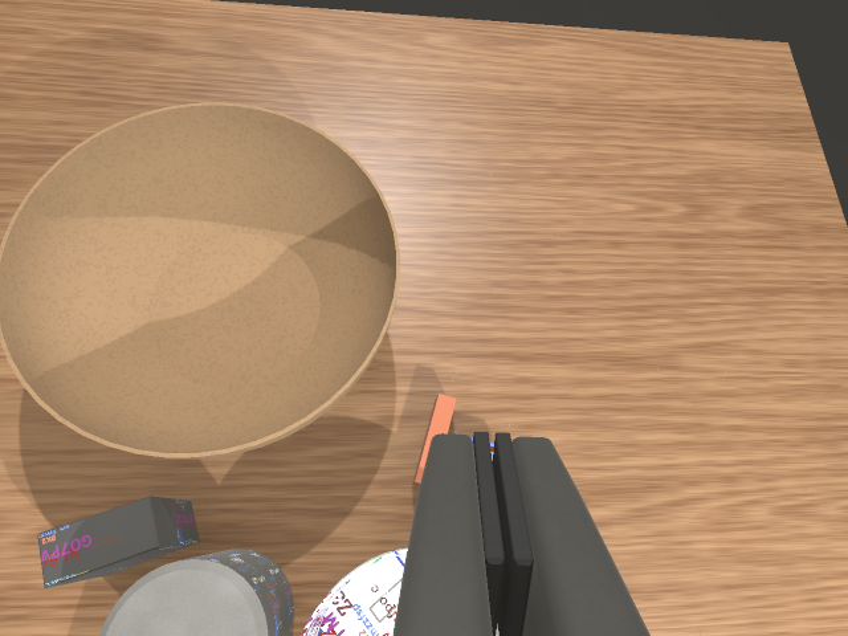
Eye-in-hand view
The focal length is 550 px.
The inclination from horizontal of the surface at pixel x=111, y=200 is 60°.
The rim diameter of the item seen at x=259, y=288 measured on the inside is 9.0 inches.
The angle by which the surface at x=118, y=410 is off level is 52°.
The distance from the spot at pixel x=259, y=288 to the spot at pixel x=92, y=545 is 7.8 inches.
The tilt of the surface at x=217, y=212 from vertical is 56°.
